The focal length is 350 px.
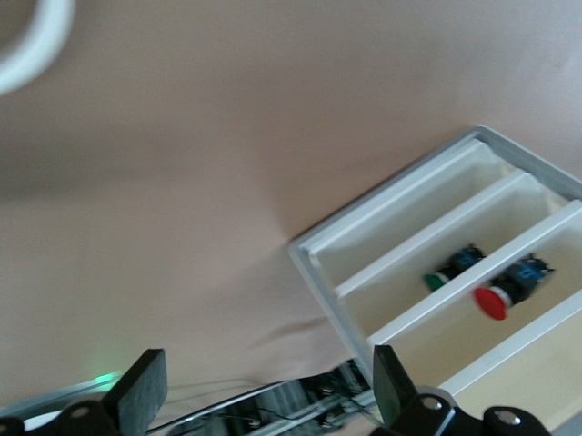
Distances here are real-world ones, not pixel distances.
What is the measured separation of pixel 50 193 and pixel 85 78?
9.7 centimetres

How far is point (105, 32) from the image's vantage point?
216 millimetres

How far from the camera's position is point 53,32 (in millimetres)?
192

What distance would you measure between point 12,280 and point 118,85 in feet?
0.664

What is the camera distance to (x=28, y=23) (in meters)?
0.198

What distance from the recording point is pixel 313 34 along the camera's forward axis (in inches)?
10.68

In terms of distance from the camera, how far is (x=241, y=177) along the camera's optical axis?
13.22 inches

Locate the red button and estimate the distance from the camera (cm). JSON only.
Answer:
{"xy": [491, 302], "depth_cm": 37.1}

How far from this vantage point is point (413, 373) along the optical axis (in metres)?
0.363

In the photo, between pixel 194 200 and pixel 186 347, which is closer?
pixel 194 200

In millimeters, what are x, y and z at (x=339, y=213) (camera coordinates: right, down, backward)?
(56, -11, -429)

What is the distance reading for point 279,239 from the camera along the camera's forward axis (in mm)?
421

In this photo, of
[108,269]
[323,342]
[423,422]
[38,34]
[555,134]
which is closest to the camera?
[423,422]

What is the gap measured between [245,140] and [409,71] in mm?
171

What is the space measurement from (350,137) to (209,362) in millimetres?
409

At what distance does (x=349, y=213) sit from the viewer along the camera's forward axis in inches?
16.67

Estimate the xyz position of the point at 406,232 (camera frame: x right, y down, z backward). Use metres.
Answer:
(0.141, 0.013, -0.442)
